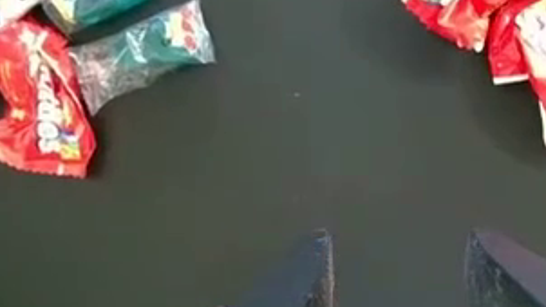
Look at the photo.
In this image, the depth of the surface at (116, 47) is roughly 30.8cm.
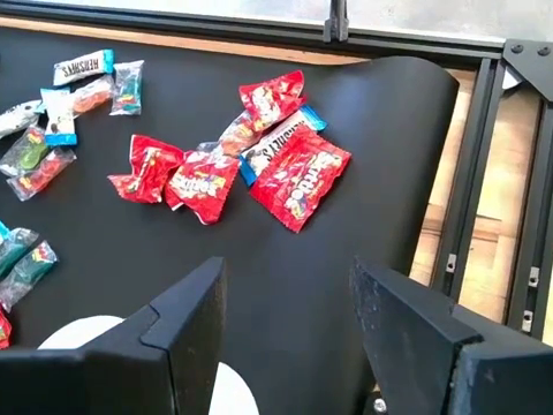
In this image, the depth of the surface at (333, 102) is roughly 36.8cm.
